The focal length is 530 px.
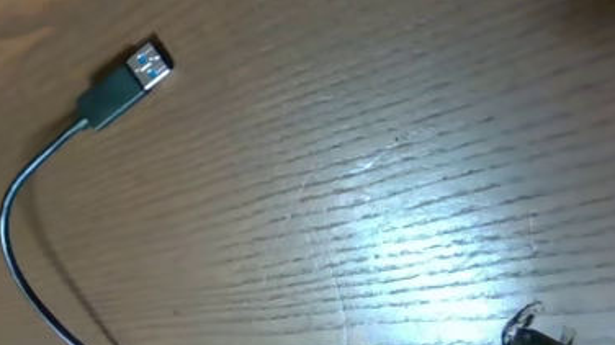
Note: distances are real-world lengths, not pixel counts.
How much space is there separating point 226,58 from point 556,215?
11.2cm

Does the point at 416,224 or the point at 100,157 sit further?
the point at 100,157

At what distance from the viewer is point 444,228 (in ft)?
0.588

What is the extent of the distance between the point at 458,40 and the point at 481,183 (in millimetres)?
44

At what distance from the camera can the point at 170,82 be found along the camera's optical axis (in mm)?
187

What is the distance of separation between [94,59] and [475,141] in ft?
0.442

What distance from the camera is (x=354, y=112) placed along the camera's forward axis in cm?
17.2

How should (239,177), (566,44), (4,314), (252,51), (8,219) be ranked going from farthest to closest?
1. (4,314)
2. (8,219)
3. (239,177)
4. (252,51)
5. (566,44)

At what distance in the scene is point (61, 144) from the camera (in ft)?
0.664

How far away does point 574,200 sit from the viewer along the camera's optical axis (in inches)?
6.50

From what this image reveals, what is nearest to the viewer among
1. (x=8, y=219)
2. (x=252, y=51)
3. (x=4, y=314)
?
(x=252, y=51)

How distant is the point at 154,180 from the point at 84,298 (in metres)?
0.086

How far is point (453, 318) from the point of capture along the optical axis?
19.1cm

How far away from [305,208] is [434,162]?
47 millimetres

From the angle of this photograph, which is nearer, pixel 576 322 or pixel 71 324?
pixel 576 322

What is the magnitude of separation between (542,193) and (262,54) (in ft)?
0.307

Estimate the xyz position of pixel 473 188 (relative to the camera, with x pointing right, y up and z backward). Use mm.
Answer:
(50, -5, -172)

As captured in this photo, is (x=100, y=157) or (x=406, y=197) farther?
(x=100, y=157)

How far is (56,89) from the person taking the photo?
202mm

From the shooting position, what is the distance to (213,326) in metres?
0.227

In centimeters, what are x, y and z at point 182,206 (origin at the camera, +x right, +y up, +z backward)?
(-5.0, -1.4, -20.6)

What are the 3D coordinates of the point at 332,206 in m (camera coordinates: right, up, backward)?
(0.008, -0.012, -0.188)

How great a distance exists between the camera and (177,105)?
0.189 metres
